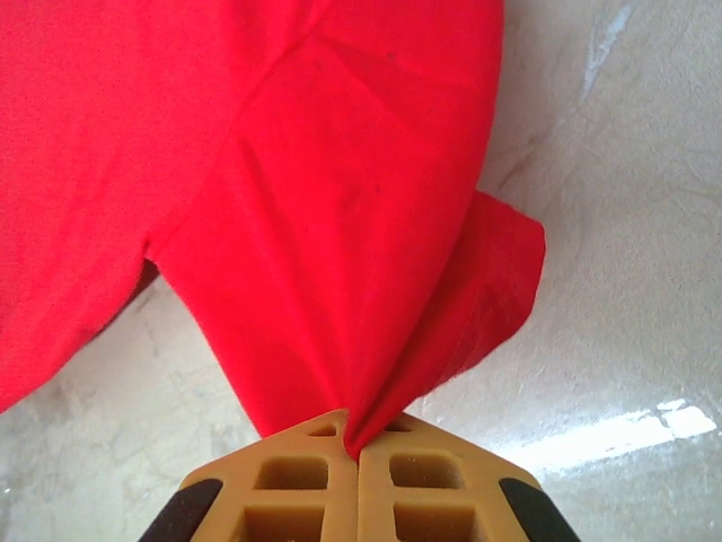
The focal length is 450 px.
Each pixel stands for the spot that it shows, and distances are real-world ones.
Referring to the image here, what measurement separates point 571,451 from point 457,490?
11.2cm

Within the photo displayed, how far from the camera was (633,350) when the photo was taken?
0.138 metres

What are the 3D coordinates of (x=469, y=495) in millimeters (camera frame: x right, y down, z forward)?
(15, 31, 60)

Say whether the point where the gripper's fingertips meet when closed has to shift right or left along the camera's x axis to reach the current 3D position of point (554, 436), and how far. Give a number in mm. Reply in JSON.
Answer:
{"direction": "right", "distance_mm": 68}

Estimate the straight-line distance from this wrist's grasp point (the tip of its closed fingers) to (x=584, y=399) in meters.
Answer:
0.092

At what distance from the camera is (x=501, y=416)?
16.3 centimetres

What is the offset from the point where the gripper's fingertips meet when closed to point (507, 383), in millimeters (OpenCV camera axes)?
(53, 8, 67)

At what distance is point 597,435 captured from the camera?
146 millimetres

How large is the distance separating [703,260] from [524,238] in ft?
0.160

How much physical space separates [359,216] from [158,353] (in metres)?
0.185

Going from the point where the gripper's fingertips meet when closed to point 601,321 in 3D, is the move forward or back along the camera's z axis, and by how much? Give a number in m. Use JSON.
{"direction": "forward", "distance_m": 0.048}

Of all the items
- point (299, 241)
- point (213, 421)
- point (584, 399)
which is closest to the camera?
point (584, 399)

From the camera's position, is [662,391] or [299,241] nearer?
[662,391]

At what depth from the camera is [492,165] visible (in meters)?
0.155

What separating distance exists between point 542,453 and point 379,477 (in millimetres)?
117

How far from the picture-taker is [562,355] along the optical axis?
5.88 inches

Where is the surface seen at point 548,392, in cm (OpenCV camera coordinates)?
(6.6, 4.3, 15.3)

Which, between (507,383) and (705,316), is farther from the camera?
(507,383)

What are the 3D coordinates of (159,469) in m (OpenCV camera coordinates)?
(-0.133, 0.134, 0.295)

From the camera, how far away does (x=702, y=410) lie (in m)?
0.130

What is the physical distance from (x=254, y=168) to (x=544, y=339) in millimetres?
134

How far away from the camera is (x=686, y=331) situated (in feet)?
0.425

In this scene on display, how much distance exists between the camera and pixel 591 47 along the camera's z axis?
0.135 meters

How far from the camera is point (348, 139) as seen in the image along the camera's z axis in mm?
172

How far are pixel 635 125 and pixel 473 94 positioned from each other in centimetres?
5.1

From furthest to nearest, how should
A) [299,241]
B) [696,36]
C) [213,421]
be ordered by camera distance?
[213,421], [299,241], [696,36]

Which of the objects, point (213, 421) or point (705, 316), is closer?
point (705, 316)
